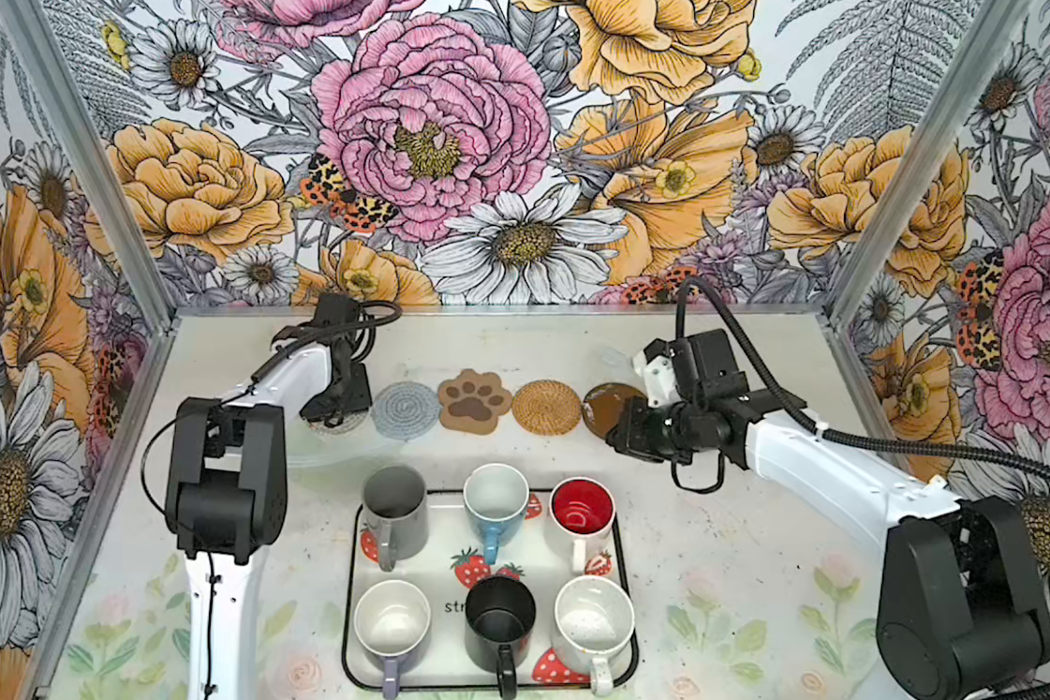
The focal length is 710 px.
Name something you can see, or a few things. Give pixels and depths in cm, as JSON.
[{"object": "cork paw print coaster", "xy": [467, 403], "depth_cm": 111.9}, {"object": "woven rattan round coaster", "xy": [549, 409], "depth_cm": 111.2}, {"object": "scratched brown wooden round coaster", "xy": [603, 403], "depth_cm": 112.0}, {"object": "white strawberry serving tray", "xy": [415, 624], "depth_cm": 87.2}, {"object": "white mug purple handle", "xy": [391, 618], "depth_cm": 86.9}, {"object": "grey mug", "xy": [388, 499], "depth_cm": 90.4}]
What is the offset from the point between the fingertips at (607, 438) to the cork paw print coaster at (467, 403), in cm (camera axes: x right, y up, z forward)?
-18.4, 3.8, 18.8
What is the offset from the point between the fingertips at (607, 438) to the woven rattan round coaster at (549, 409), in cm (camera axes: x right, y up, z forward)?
-5.7, 3.0, 18.1
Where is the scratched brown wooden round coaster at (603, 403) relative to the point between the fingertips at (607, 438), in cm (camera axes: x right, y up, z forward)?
3.0, 3.8, 18.9
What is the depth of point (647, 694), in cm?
83.6
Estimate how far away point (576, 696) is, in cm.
83.8
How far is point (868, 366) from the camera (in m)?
1.219
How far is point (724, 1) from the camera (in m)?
0.904
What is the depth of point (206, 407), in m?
0.635
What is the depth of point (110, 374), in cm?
111.6
